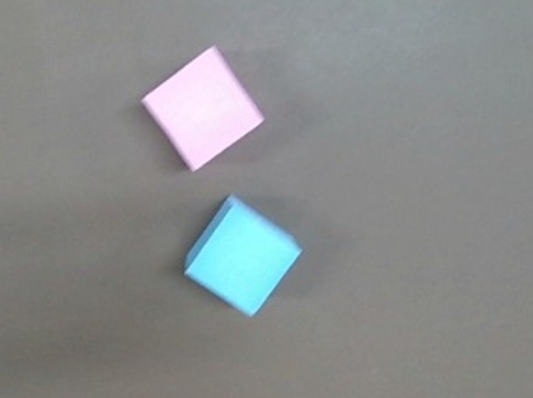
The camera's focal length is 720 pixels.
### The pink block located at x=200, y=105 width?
about 6 cm

